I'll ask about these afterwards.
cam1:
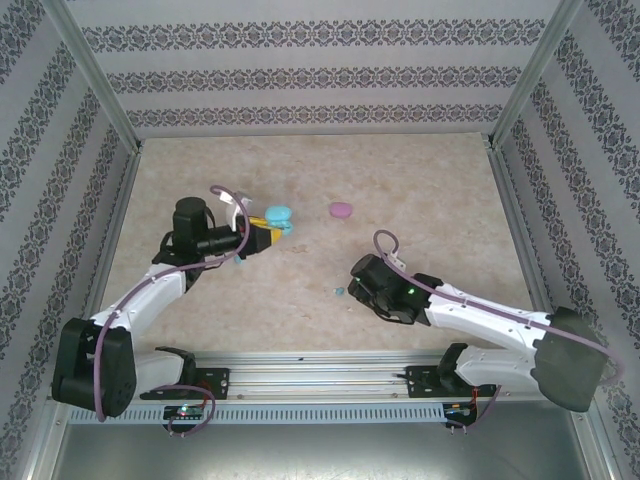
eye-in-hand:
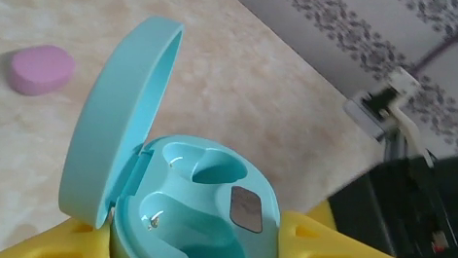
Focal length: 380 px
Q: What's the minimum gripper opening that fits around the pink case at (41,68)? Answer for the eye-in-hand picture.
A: approx. 6.0 cm
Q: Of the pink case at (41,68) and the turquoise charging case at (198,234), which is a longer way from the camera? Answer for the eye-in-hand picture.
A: the pink case
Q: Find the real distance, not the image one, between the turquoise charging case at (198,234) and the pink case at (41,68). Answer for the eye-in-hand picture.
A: approx. 29.6 cm
